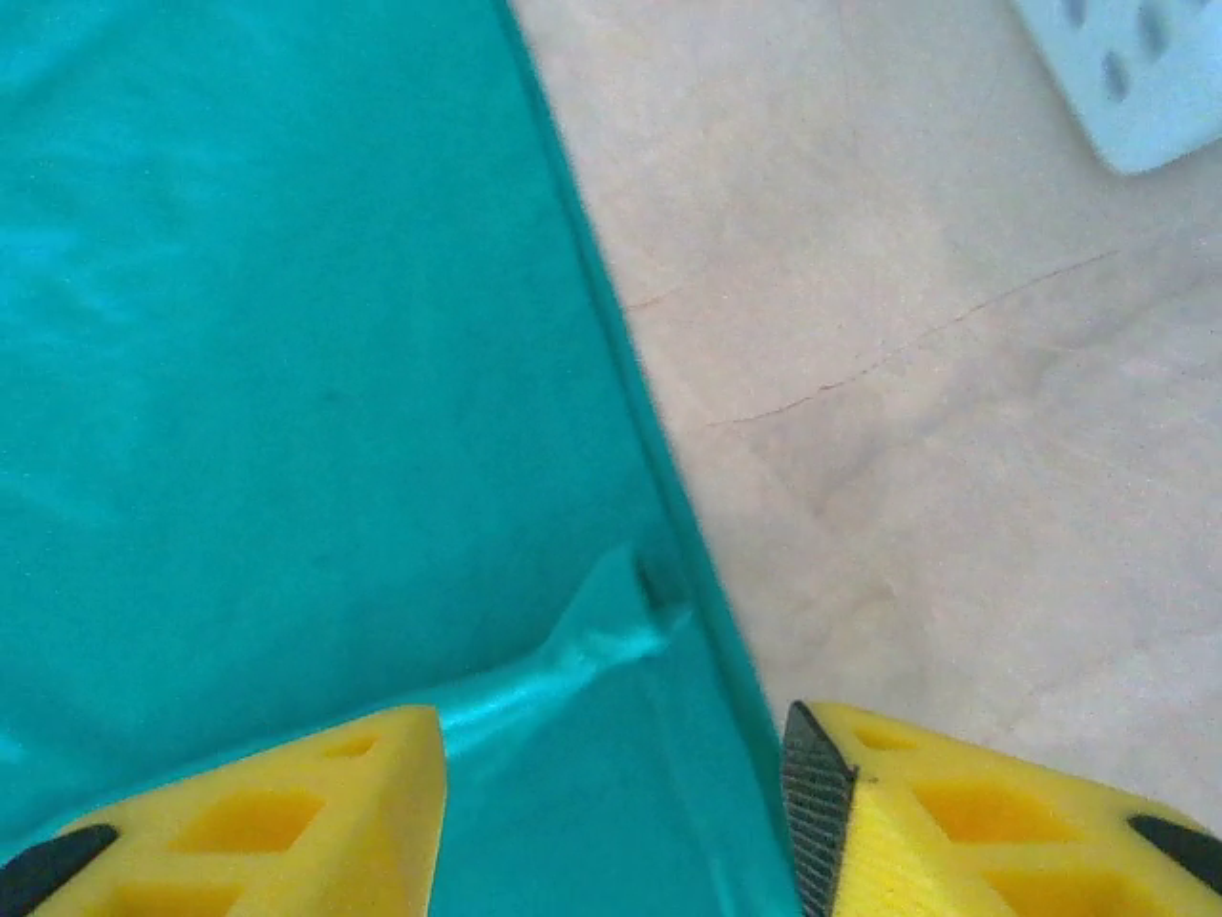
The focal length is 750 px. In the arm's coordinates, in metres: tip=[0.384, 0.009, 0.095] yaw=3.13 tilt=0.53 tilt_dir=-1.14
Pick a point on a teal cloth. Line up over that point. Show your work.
Teal cloth: at (337, 467)
Where the gripper would land: (699, 617)
Error right in the picture ≈ -0.094 m
Error up in the picture ≈ 0.036 m
Picture right, in the arm's axes = (cos(yaw), sin(yaw)) = (cos(3.13), sin(3.13)) = (-1.000, 0.012)
Picture up, in the arm's axes = (-sin(yaw), cos(yaw)) = (-0.012, -1.000)
Move = error right × picture right + error up × picture up = -0.094 × (-1.000, 0.012) + 0.036 × (-0.012, -1.000) = (0.094, -0.037) m
Target = tip + move = (0.384, 0.009) + (0.094, -0.037) = (0.478, -0.028) m
Length of the move = √(0.094² + (-0.037)²) = 0.101 m
Already lined up (within 0.02 m)? 0.101 ≥ 0.02, so no
